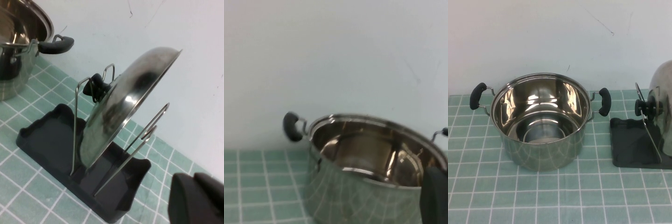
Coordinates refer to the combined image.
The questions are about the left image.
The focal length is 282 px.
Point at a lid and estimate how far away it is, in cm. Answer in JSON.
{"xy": [127, 108], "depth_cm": 31.0}
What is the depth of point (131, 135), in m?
0.594
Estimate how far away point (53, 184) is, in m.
0.418
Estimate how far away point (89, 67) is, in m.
0.631
